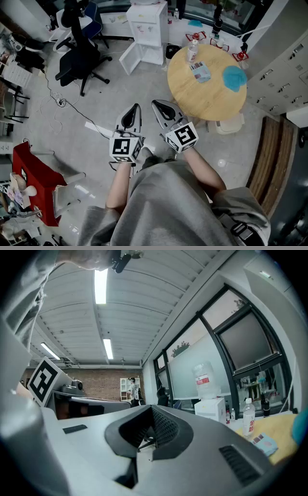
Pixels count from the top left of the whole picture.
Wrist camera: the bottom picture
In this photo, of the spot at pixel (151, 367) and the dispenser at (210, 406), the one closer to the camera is the dispenser at (210, 406).
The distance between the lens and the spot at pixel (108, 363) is 11.0 feet.
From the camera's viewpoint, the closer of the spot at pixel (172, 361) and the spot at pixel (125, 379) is the spot at pixel (172, 361).
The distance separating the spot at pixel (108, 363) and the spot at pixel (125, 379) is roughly 4.1 feet.
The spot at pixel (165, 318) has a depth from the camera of 5.8 feet.
